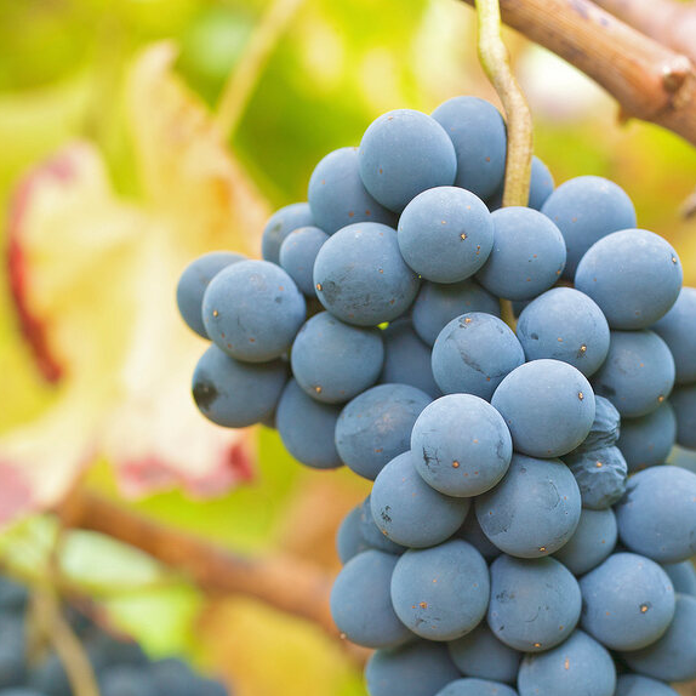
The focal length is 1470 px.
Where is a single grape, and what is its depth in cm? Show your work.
Position in the image: (631, 278)
Edge pixels: (581, 261), (678, 294)
Apparent size = sqrt((678 - 581)^2 + (294 - 261)^2) = 102 px
Actual size ≈ 1.5 cm
Depth = focal length * actual size / apparent size = 1470 * 1.5 / 102 = 21.6 cm
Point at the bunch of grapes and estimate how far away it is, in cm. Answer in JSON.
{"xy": [491, 505], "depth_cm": 21.5}
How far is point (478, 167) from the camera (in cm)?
22.4
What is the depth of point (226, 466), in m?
0.298
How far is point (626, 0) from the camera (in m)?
0.297
